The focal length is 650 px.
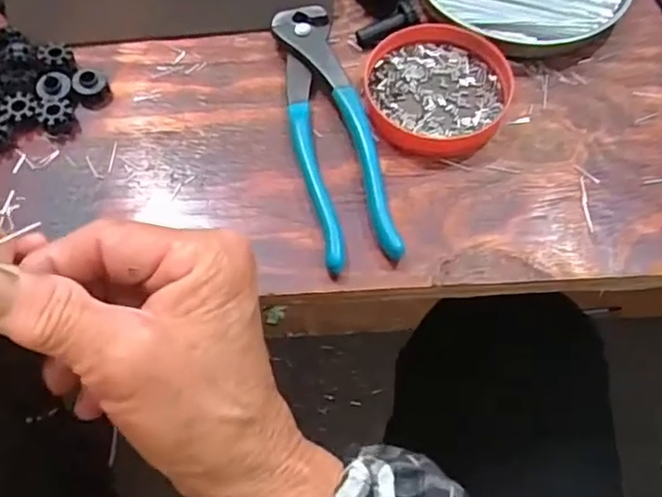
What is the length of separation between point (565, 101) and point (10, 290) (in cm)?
30.4

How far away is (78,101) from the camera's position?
1.195 ft

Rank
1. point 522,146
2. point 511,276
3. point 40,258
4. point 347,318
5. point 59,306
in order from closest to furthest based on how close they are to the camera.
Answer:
point 59,306, point 40,258, point 511,276, point 522,146, point 347,318

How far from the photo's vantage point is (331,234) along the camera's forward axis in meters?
0.318

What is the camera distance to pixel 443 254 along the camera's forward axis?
326mm

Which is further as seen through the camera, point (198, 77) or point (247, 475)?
point (198, 77)

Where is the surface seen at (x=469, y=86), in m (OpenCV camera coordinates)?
(0.079, -0.092, 0.369)

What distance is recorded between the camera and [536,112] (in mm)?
365

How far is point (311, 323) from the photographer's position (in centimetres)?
112.4

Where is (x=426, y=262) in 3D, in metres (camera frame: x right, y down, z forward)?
(0.048, 0.007, 0.324)

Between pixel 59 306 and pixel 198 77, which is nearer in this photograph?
pixel 59 306

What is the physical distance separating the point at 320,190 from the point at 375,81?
7.9 centimetres

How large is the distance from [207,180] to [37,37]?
0.137 m

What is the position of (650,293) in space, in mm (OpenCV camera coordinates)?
(552, 78, 1125)

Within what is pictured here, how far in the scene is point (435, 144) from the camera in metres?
0.351

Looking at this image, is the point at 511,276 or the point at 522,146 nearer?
the point at 511,276

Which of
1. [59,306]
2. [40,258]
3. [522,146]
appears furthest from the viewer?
[522,146]

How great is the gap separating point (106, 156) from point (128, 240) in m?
0.152

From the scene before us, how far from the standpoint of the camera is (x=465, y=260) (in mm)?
324

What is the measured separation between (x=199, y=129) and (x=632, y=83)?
9.83 inches

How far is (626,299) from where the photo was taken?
1.170m

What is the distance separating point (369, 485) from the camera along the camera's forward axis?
23.2 centimetres

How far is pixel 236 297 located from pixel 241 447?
0.158 ft
